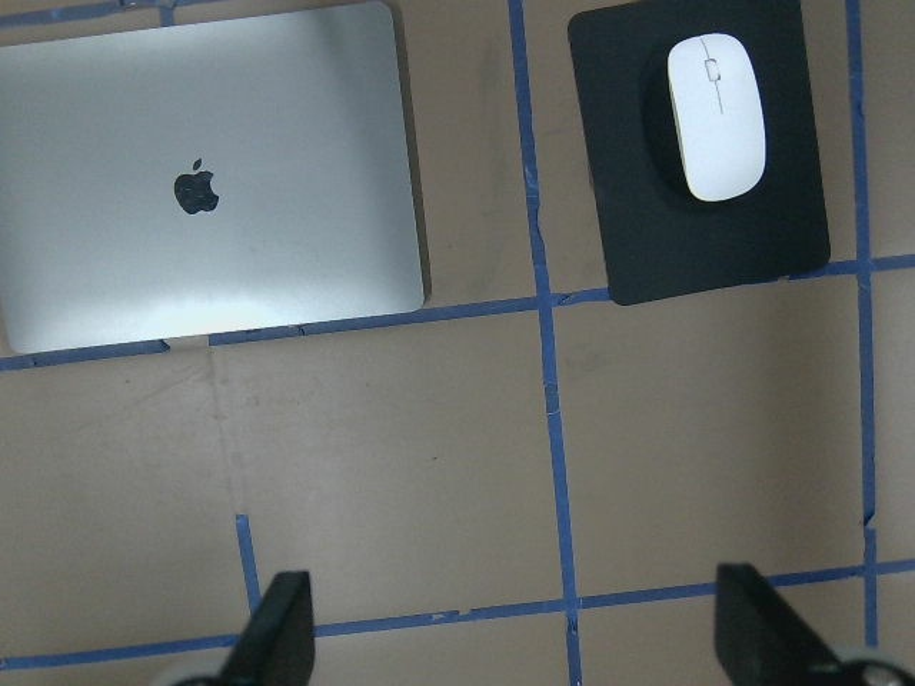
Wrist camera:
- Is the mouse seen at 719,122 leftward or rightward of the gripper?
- Right.
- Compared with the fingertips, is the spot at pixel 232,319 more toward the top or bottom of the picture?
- Top.
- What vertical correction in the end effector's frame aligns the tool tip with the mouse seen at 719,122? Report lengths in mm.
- 182 millimetres up.
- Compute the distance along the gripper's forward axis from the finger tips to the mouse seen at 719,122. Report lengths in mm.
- 309 millimetres.
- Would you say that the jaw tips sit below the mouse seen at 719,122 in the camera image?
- Yes.
